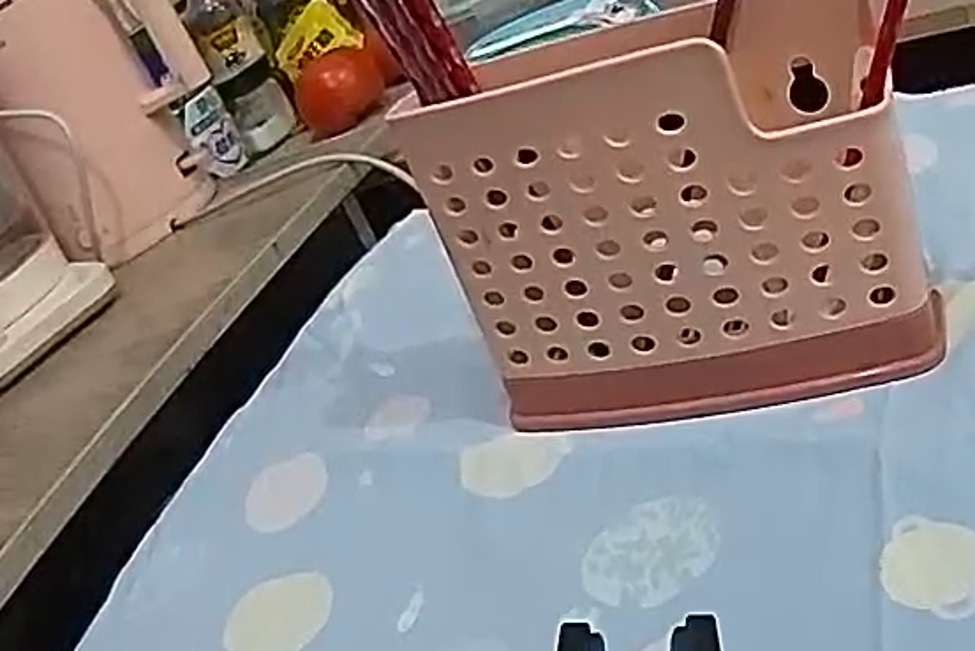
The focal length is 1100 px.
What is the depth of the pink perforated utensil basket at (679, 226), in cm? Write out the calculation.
True size ~ 18.0 cm
Edge pixels: (454, 266), (905, 166)
Apparent size = sqrt((905 - 454)**2 + (266 - 166)**2) = 462 px
Depth = focal length * true size / apparent size = 1100 * 18.0 / 462 = 42.9 cm
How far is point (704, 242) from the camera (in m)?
0.398
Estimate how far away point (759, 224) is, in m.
0.392
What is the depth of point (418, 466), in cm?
46.2
